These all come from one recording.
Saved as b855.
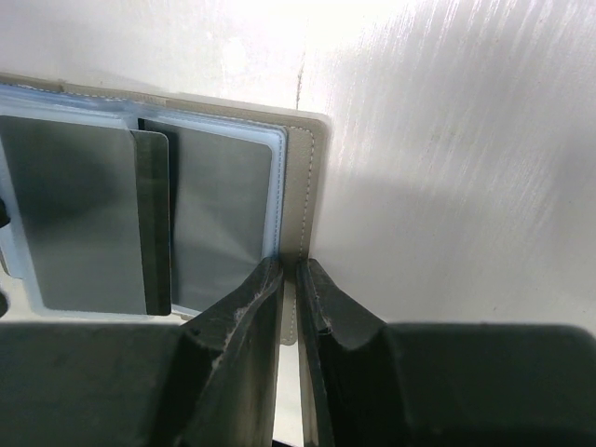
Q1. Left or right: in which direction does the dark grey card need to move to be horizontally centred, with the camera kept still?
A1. Right

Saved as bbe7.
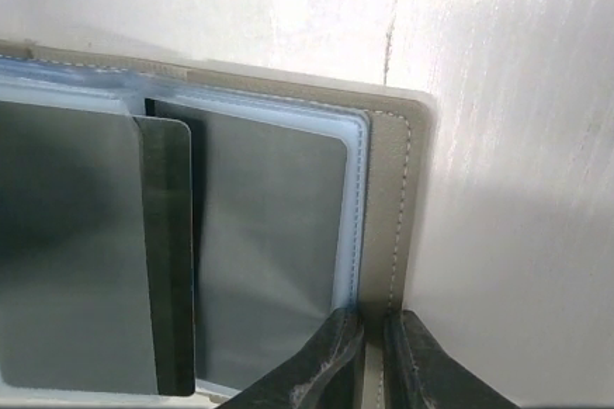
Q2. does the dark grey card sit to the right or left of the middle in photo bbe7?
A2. Left

